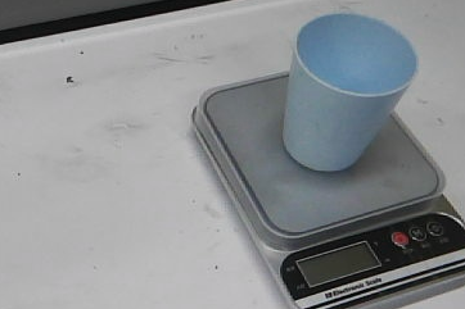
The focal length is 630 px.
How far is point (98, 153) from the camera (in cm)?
48.6
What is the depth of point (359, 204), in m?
0.427
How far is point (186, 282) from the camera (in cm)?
42.5
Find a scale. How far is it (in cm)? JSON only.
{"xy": [365, 240], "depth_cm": 42.8}
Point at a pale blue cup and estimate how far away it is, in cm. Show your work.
Position in the image: (353, 64)
Opposite edges: (333, 169), (364, 15)
Size in pixels = √((364 − 333)² + (169 − 15)²) = 157 px
Real size ≈ 9.9 cm
Depth = focal length × real size / size in pixels = 630 × 9.9 / 157 = 39.7 cm
